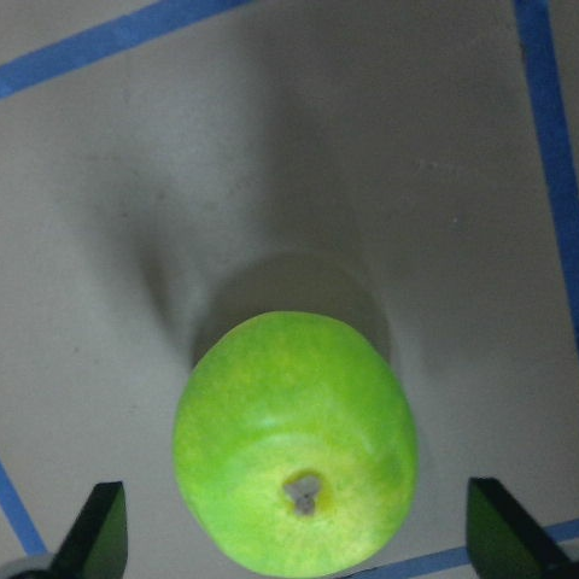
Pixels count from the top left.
What's the straight-line gap from fingertip to the green apple @ <296, 443>? (Unit: millimetres) Answer in JSON.
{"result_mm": 22}
